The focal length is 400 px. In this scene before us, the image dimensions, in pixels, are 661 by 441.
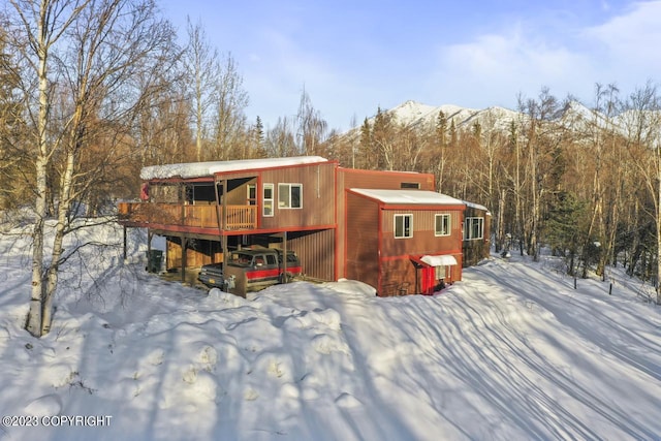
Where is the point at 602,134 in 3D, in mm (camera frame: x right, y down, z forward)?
(18723, -5898, 27609)

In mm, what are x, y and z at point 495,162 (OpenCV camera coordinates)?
(18536, -6508, 45156)

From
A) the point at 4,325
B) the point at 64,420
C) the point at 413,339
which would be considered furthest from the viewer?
the point at 413,339

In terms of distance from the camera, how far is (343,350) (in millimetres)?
10031

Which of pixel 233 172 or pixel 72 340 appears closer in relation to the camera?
pixel 72 340

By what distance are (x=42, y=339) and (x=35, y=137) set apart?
4153 mm

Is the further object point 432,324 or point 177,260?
point 177,260

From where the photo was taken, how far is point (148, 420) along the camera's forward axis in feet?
21.2

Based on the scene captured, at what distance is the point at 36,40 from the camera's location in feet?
26.1

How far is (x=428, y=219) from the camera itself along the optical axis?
20.0 meters

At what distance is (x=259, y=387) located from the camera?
7898 millimetres

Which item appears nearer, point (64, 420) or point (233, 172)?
point (64, 420)

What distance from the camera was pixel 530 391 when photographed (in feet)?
34.3

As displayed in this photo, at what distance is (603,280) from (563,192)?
11.8 meters

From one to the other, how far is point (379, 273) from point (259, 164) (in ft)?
23.2

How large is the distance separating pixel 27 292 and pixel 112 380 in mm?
6580

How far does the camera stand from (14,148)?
771 centimetres

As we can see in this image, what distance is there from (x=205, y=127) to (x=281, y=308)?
77.4ft

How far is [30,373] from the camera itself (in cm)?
699

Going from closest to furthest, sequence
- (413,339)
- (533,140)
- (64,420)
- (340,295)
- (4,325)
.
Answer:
(64,420) → (4,325) → (413,339) → (340,295) → (533,140)

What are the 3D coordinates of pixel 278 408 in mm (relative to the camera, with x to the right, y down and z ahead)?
(-964, 3473, 7414)

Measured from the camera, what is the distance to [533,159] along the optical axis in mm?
31109

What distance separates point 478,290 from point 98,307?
14853mm
